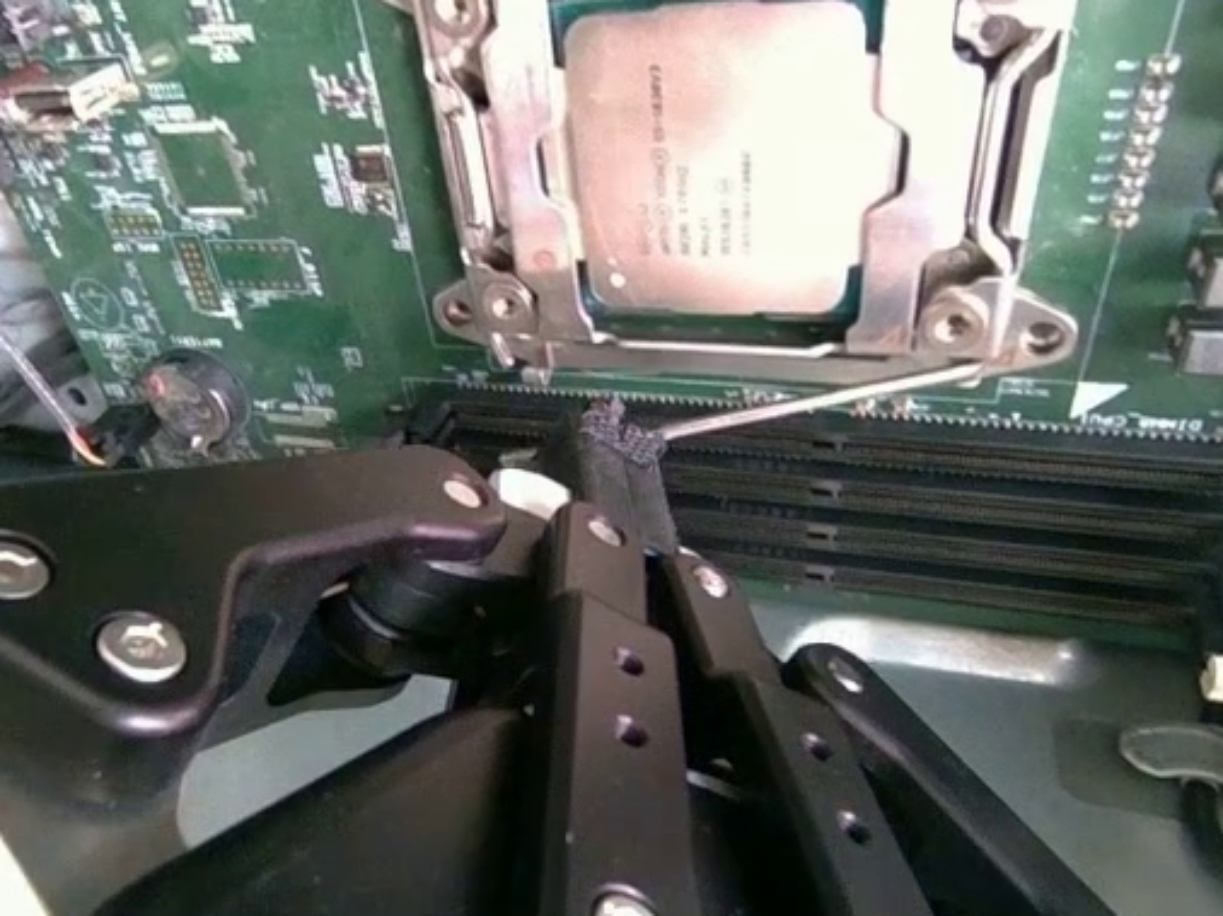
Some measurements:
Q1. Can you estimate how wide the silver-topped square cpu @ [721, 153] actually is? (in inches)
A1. About 1.7 in.

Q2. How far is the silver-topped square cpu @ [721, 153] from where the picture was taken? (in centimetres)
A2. Approximately 13.0 cm.

